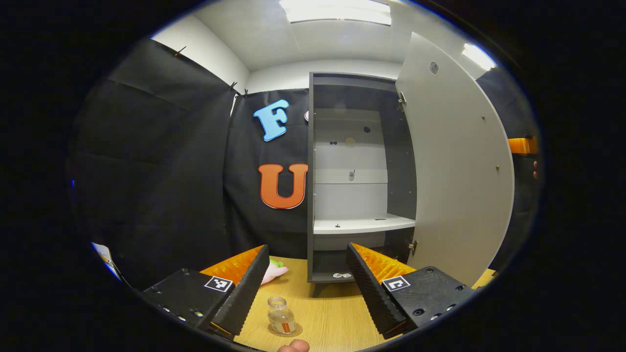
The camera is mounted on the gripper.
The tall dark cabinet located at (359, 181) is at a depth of sixty-nine centimetres.
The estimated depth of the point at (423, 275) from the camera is six centimetres.
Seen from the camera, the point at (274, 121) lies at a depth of ninety-eight centimetres.
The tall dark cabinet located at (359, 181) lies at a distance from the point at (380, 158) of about sixteen centimetres.
